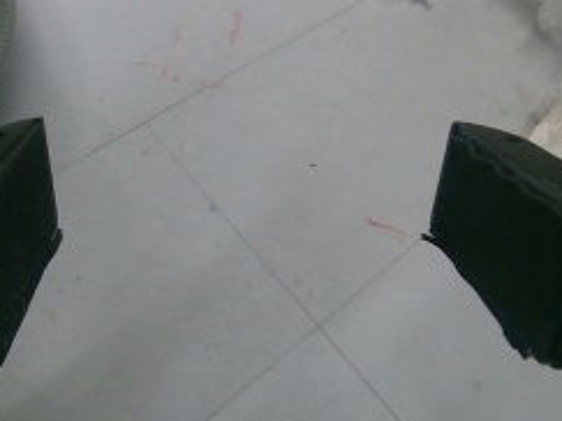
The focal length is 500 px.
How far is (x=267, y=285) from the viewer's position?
155 millimetres

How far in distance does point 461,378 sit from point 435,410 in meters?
0.013

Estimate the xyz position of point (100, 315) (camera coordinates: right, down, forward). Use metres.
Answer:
(-0.053, 0.031, 0.141)

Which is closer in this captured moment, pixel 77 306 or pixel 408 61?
pixel 77 306

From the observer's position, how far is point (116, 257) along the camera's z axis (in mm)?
150

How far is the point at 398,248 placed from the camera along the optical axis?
16.8 cm

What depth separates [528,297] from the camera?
0.084 m

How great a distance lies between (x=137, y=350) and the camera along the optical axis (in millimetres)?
139

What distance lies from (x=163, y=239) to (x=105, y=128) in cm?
4.9

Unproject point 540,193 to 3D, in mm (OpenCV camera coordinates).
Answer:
(38, -3, 81)

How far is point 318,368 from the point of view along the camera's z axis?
5.74 inches

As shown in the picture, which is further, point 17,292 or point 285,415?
point 285,415

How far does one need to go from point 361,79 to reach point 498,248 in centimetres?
12.4

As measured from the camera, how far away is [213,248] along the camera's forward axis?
0.157 meters

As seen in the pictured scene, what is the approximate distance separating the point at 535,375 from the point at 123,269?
0.407 feet

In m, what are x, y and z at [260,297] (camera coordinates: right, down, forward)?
(-0.007, 0.026, 0.153)

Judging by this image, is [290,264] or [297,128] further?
[297,128]

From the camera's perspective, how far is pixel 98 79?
0.592 feet

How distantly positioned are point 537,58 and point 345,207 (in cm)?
11.4

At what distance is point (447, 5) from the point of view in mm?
227

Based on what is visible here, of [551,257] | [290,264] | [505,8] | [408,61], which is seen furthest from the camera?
[505,8]

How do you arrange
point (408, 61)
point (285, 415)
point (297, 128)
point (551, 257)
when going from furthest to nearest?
point (408, 61), point (297, 128), point (285, 415), point (551, 257)

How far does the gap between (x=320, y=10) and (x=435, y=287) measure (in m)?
0.125
